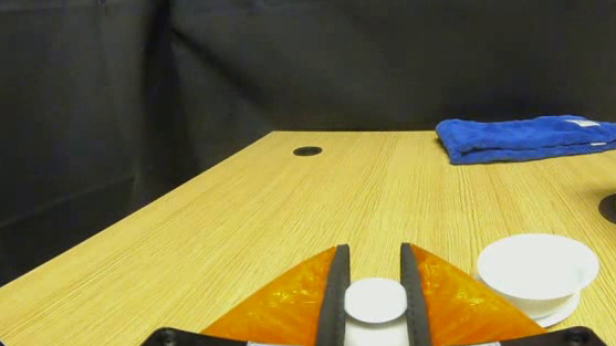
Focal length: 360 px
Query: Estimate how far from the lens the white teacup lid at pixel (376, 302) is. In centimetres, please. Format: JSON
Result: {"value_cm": 11.3}
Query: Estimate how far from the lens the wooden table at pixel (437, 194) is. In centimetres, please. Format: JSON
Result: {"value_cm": 46.7}
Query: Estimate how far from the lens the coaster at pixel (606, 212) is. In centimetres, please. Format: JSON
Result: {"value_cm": 31.0}
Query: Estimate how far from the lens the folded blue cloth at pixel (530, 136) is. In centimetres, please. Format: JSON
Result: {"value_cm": 52.0}
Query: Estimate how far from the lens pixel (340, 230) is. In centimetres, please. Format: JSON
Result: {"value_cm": 40.9}
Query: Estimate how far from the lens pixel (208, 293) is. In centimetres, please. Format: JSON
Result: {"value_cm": 29.8}
